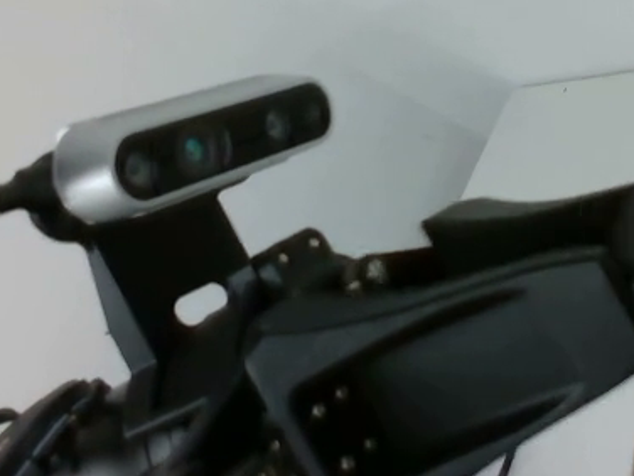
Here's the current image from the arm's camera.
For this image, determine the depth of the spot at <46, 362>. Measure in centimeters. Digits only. 108.6
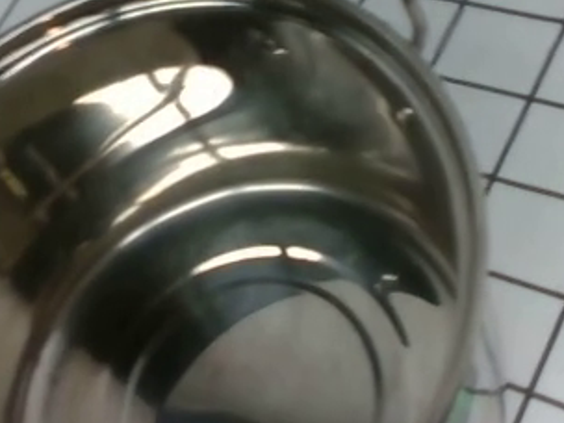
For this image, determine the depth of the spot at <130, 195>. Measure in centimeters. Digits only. 43.6
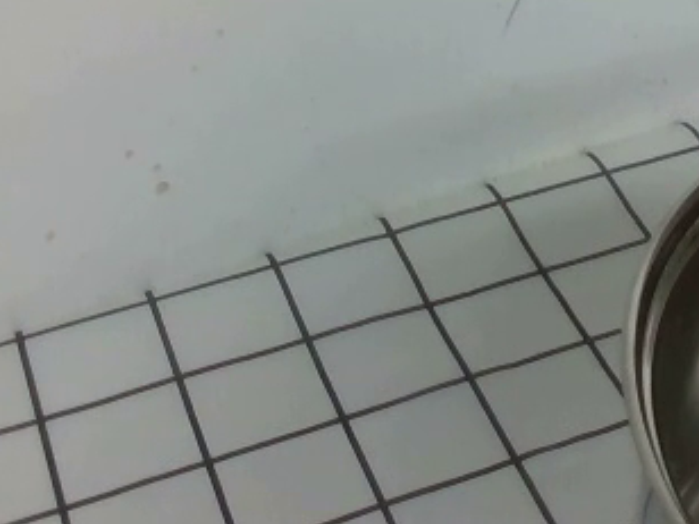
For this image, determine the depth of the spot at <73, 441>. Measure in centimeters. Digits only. 51.5
